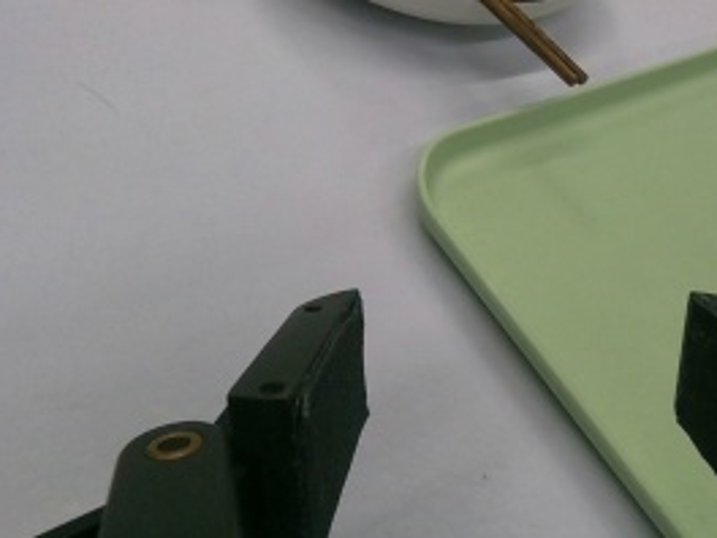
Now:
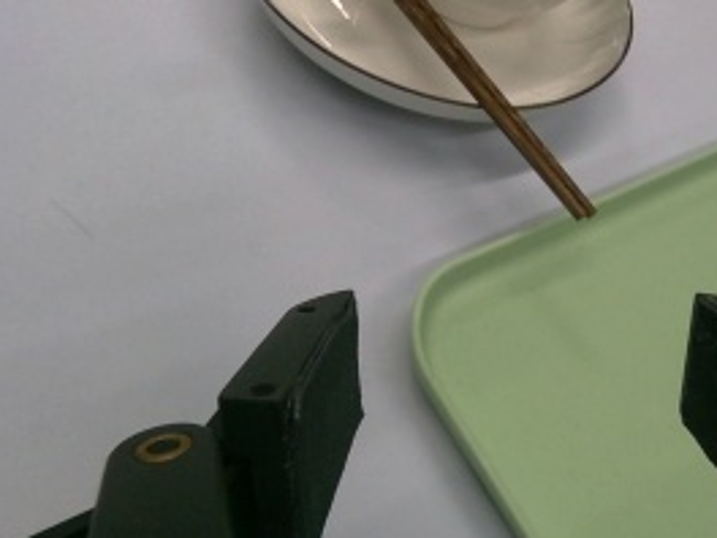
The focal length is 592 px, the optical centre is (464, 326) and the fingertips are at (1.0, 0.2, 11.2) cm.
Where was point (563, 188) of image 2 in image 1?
[555, 58]
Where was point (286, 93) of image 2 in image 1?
[293, 7]
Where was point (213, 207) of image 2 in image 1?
[226, 92]
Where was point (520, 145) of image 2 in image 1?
[512, 24]
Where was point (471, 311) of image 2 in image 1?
[475, 178]
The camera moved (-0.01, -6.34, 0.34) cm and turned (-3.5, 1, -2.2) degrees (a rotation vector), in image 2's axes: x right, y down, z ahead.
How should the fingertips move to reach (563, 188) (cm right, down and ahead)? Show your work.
Match in image 1: (555, 58)
Lens distortion: small
With the camera's turn undone = (555, 58) rotated by (3.5, -1, 2.2) degrees = (558, 18)
Disparity in y = 18 - 188 = -170 px
Pixels from centre = 18 - 326 = -308 px
Depth = (focal length * move down - pixels from centre * move ahead) / disparity = (592 * (-6.34) - (-308) * 0.34) / (-170) = (-3753.28 - (-104.72)) / (-170) = -3648.56 / (-170) = 21.5 cm
Right of the camera = (x - centre x) * depth / focal length = (563 - 464) * 21.5 / 592 = 3.6 cm
Down from the camera = (y - centre y) * depth / focal length = (188 - 326) * 21.5 / 592 = -5.0 cm
From the fingertips = (right, down, depth) - fingertips = (3.6, -5.0, 21.5) - (1.0, 0.2, 11.2) = (2.6, -5.2, 10.3) cm
Would the fingertips close on that exact spot? no
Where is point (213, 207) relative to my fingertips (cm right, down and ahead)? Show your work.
Match in image 1: (226, 92)
Lens distortion: small
With the camera's turn undone = (226, 92) rotated by (3.5, -1, 2.2) degrees = (217, 38)
Disparity in y = 38 - 207 = -169 px
Pixels from centre = 38 - 326 = -288 px
Depth = (focal length * move down - pixels from centre * move ahead) / disparity = (592 * (-6.34) - (-288) * 0.34) / (-169) = (-3753.28 - (-97.92)) / (-169) = -3655.36 / (-169) = 21.6 cm
Right of the camera = (x - centre x) * depth / focal length = (213 - 464) * 21.6 / 592 = -9.2 cm
Down from the camera = (y - centre y) * depth / focal length = (207 - 326) * 21.6 / 592 = -4.3 cm
From the fingertips = (right, down, depth) - fingertips = (-9.2, -4.3, 21.6) - (1.0, 0.2, 11.2) = (-10.2, -4.5, 10.4) cm
Would the fingertips close on that exact spot? no
